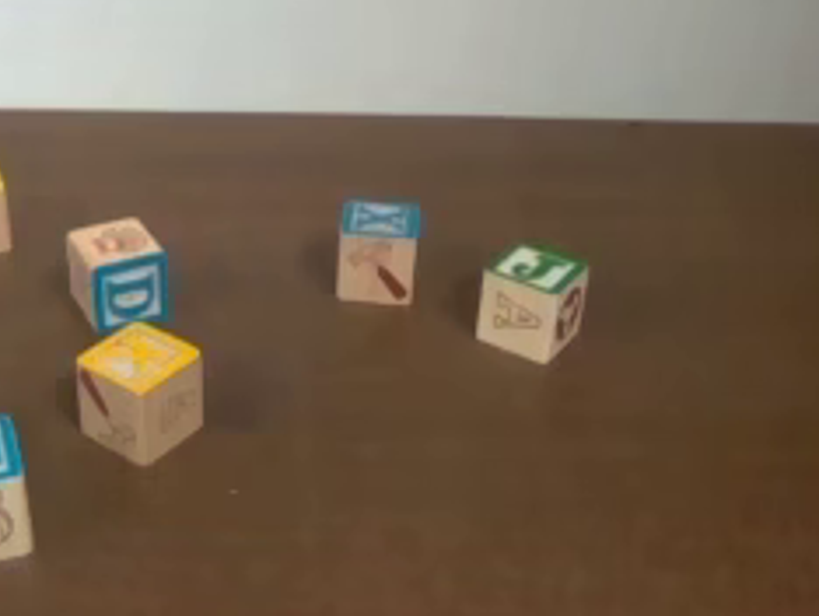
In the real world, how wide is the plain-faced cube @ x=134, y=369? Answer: Something like 4.0cm.
